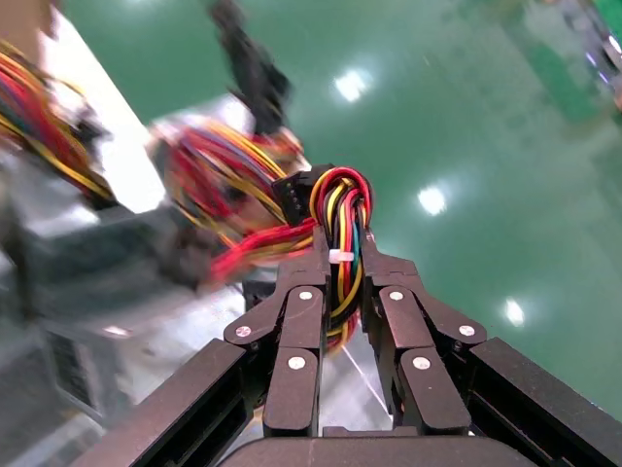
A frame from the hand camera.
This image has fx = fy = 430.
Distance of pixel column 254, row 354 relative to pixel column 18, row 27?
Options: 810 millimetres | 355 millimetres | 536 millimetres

355 millimetres

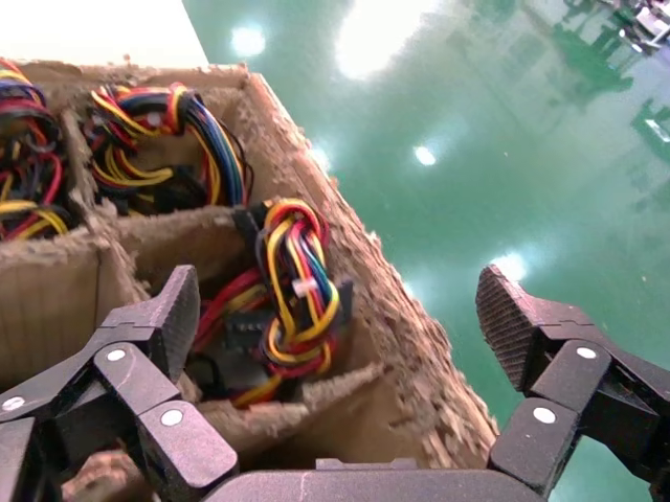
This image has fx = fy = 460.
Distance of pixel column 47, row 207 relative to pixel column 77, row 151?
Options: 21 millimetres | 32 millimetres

32 millimetres

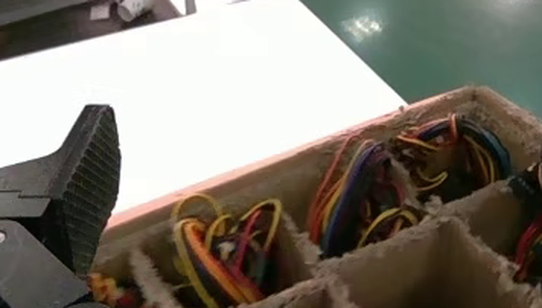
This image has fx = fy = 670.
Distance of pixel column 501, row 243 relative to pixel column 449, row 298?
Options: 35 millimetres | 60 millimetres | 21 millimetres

60 millimetres

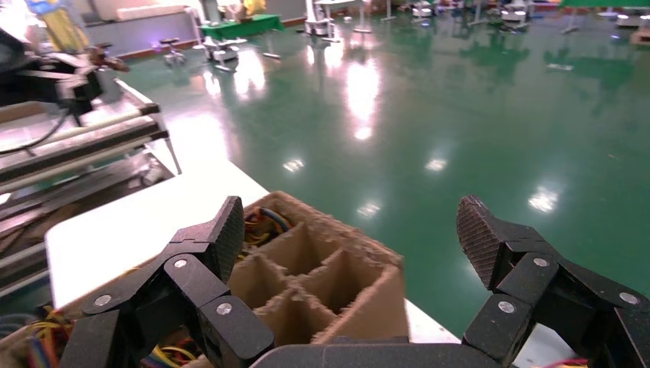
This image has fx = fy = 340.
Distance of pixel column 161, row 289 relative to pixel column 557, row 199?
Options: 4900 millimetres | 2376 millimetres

2376 millimetres

